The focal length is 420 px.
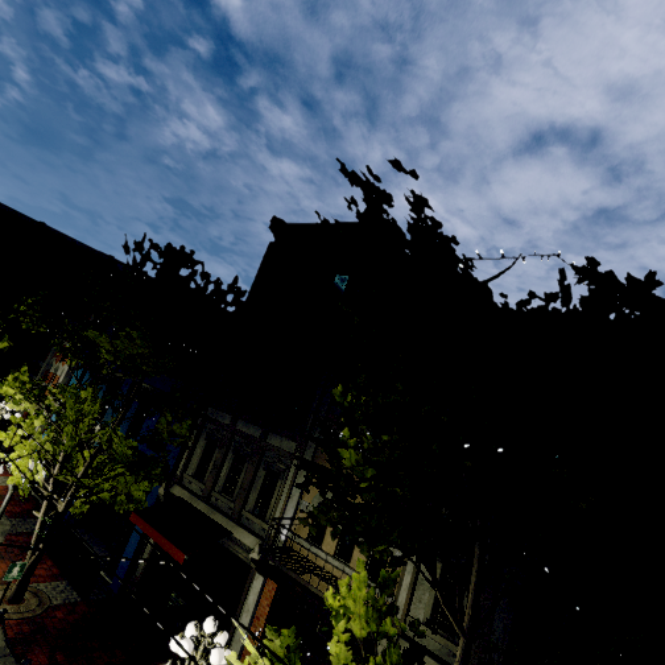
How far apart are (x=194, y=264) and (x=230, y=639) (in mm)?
10547

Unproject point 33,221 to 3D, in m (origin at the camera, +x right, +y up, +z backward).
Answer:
(-20.74, 8.01, -30.09)

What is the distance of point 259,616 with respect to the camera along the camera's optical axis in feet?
39.2

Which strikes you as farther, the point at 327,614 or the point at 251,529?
the point at 251,529

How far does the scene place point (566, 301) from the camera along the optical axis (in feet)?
20.9

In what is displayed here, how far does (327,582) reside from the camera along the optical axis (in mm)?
10792

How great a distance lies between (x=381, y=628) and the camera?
748 centimetres

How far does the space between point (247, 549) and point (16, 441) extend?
24.0 ft

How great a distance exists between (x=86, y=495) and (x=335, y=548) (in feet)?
25.4

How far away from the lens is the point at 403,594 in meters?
9.93

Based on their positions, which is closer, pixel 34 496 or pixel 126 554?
pixel 126 554

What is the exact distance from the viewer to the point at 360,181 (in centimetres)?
326

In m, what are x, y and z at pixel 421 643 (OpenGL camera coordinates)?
(1.96, -6.61, -9.56)

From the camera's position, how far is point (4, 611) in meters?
11.3

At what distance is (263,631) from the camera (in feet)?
38.7

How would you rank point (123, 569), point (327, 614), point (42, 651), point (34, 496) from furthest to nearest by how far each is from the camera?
point (34, 496) → point (123, 569) → point (42, 651) → point (327, 614)

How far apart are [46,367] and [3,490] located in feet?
25.4

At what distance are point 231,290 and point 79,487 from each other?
7792 millimetres

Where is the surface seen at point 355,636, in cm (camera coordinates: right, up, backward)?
(43, -504, -751)

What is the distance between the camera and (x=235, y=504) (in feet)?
45.5

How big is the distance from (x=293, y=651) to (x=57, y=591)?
12782 millimetres

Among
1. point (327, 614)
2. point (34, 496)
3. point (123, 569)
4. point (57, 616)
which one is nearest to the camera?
point (327, 614)
